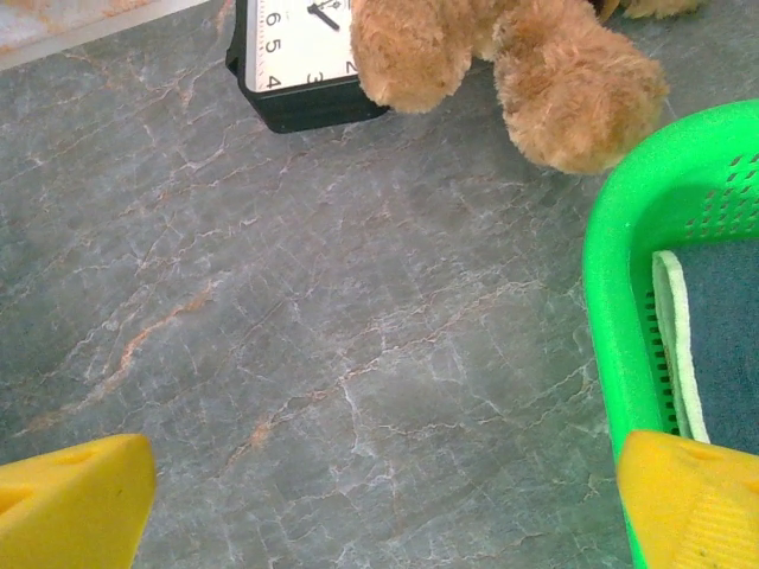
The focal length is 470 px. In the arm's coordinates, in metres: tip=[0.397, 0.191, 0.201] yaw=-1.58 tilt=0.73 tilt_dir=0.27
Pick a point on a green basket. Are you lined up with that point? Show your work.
Green basket: pixel (611, 238)
Where the gripper would land if it went straight down: (461, 417)
Gap right in the image ~ 0.067 m
Gap up in the image ~ 0.071 m
Image right, in the arm's axes = (cos(yaw), sin(yaw)) = (cos(-1.58), sin(-1.58)) = (-0.009, -1.000)
Image up, in the arm's axes = (-sin(yaw), cos(yaw)) = (1.000, -0.009)
Move = gap right * image right + gap up * image up = 0.067 * (-0.009, -1.000) + 0.071 * (1.000, -0.009) = (0.070, -0.068) m
Target = tip + move = (0.397, 0.191) + (0.070, -0.068) = (0.467, 0.123) m
Length of the move = sqrt(0.070**2 + (-0.068)**2) = 0.098 m
Lined up (within 0.02 m)? 0.098 >= 0.02, so no
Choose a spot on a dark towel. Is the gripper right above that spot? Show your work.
Dark towel: pixel (726, 332)
Where the gripper would land if it went straight down: (461, 417)
Gap right in the image ~ 0.131 m
Gap up in the image ~ 0.041 m
Image right, in the arm's axes = (cos(yaw), sin(yaw)) = (cos(-1.58), sin(-1.58)) = (-0.009, -1.000)
Image up, in the arm's axes = (-sin(yaw), cos(yaw)) = (1.000, -0.009)
Move = gap right * image right + gap up * image up = 0.131 * (-0.009, -1.000) + 0.041 * (1.000, -0.009) = (0.040, -0.131) m
Target = tip + move = (0.397, 0.191) + (0.040, -0.131) = (0.437, 0.060) m
Length of the move = sqrt(0.040**2 + (-0.131)**2) = 0.137 m
Lined up (within 0.02 m)? 0.137 >= 0.02, so no
